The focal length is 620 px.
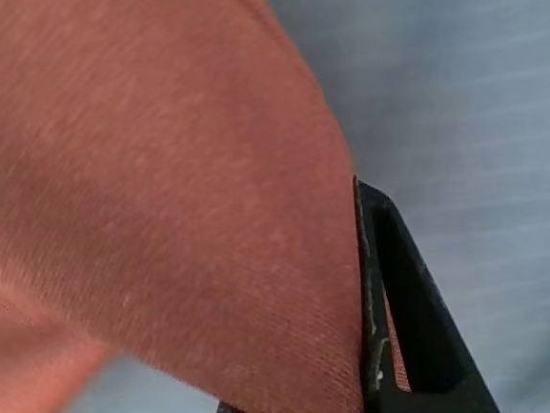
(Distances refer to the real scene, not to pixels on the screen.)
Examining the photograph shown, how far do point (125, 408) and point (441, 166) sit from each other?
0.389ft

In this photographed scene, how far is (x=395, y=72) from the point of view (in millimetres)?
129

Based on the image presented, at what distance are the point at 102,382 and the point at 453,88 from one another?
125 mm

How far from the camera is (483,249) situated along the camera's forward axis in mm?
151

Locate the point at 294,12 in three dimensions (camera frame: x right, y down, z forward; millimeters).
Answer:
(3, -38, 121)

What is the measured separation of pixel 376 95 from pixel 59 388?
117mm

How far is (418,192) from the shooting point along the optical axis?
0.143 meters

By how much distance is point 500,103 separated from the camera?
0.134 meters

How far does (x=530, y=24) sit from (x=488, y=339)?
80mm

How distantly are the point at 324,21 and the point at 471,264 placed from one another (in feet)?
0.232

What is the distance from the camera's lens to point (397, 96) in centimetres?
13.1

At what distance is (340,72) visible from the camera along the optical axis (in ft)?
0.419

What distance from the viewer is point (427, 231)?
5.84 inches

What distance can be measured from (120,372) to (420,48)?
0.119m

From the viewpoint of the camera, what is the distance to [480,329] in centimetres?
16.0

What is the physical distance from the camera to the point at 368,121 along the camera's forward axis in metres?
0.133

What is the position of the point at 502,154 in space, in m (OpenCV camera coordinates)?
(0.051, -0.012, 0.140)

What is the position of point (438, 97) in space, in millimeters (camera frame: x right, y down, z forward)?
(35, -23, 132)
